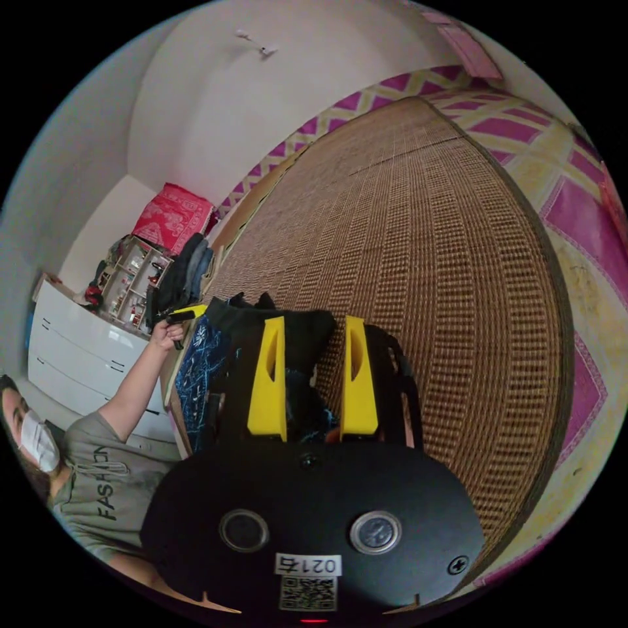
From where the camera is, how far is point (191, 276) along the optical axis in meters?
0.72

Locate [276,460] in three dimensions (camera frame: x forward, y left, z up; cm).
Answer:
(4.4, 1.1, -4.1)

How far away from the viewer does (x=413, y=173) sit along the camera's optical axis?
18.7 centimetres

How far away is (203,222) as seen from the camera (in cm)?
219.0

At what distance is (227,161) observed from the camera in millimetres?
1462

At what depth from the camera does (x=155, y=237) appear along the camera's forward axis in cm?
186.2

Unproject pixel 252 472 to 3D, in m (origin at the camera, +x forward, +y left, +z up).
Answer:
(0.040, 0.018, -0.044)

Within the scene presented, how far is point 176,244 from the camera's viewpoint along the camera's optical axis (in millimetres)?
2037

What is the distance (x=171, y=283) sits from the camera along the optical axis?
62.7cm

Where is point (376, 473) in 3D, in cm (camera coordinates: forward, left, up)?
(4.0, -1.8, -4.4)

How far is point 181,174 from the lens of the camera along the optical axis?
1.64 metres

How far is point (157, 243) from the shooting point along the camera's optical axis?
74.58 inches
